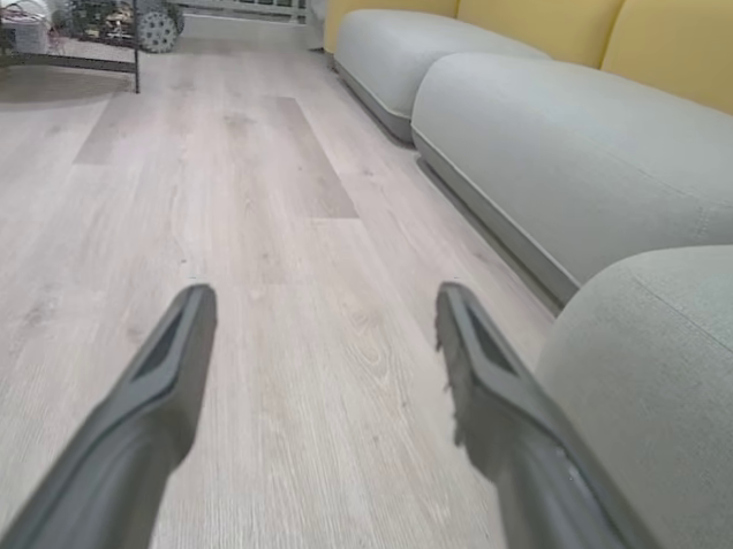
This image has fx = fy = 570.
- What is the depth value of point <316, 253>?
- Maybe 119.3cm.
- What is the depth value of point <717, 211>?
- Maybe 80.2cm.
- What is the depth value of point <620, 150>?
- Maybe 95.2cm.
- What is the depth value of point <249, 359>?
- Maybe 87.7cm.
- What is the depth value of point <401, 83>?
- Maybe 179.5cm.
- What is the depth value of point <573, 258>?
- Maybe 100.3cm.
